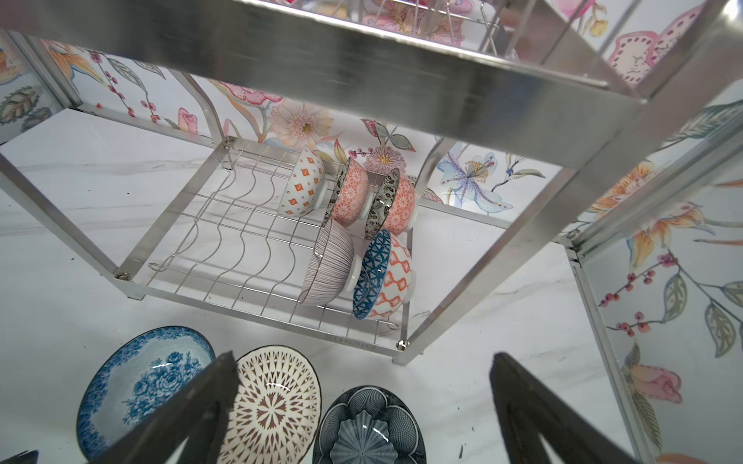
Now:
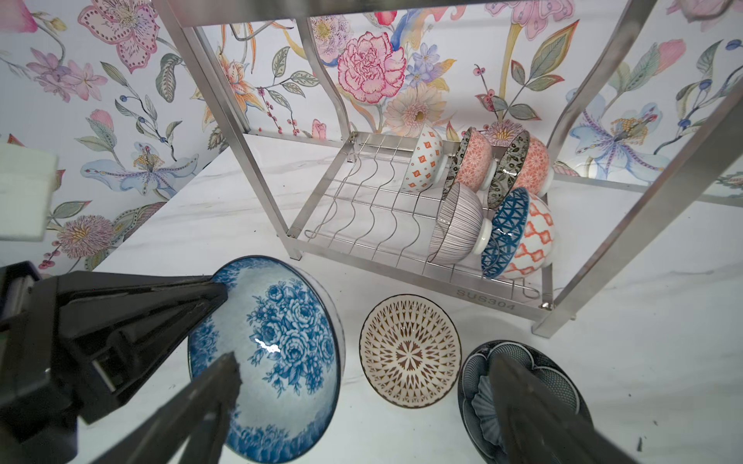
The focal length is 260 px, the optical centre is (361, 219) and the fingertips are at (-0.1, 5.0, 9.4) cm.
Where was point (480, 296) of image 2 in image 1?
[345, 339]
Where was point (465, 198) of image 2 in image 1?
[333, 241]
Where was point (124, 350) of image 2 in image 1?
out of view
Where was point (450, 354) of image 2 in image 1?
[312, 407]
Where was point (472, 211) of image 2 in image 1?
[340, 255]
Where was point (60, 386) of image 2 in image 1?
out of view
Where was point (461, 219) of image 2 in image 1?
[328, 265]
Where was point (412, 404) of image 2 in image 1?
out of view
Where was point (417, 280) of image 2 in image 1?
[285, 325]
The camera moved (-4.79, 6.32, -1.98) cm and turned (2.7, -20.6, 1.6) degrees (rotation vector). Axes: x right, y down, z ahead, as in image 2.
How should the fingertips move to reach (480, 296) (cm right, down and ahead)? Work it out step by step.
Same point in image 1: (345, 339)
Lens distortion: small
Corrected for the turn = (345, 339) rotated by (-2.7, 20.6, -1.6) degrees = (446, 359)
Parallax in y = 359 - 296 = 63 px
Pixels from centre = 359 - 219 = 140 px
Depth = (focal length * move down - pixels from centre * move ahead) / parallax = (260 * 6.32 - 140 * (-1.98)) / 63 = (1643.2 - (-277.2)) / 63 = 1920.4 / 63 = 30.5 cm
Right of the camera ~ 13.9 cm
Down from the camera ~ 8.5 cm
Offset = (right, down, depth) - fingertips = (13.9, 8.5, 30.5) - (-0.1, 5.0, 9.4) = (14.0, 3.5, 21.1) cm
Is that point where the fingertips would close? no
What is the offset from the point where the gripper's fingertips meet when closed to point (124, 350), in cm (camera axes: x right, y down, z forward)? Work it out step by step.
Same point in image 1: out of view, so can't triangulate
Depth ~ 14.4 cm
Right of the camera ~ -13.2 cm
Down from the camera ~ 6.8 cm
Offset = (right, down, depth) - fingertips = (-13.2, 6.8, 14.4) - (-0.1, 5.0, 9.4) = (-13.1, 1.8, 5.0) cm
Is that point where the fingertips would close? no
